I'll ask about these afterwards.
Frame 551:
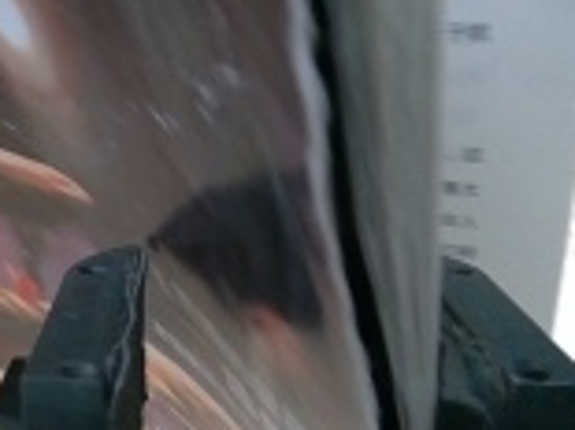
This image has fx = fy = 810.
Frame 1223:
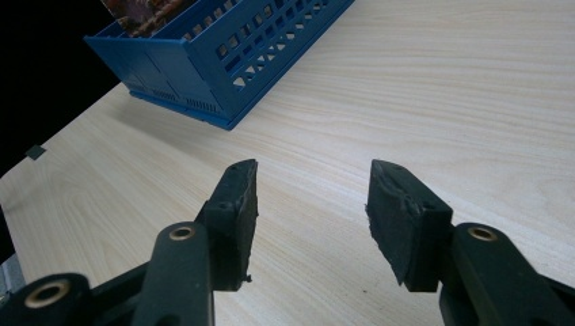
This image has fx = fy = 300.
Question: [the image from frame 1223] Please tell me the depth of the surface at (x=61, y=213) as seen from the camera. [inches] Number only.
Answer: 12.1

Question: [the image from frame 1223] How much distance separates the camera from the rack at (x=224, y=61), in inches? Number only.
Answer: 10.7

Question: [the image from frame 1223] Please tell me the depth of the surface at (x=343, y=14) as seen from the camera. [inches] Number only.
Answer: 14.9

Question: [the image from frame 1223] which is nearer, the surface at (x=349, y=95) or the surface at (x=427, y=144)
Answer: surface at (x=427, y=144)

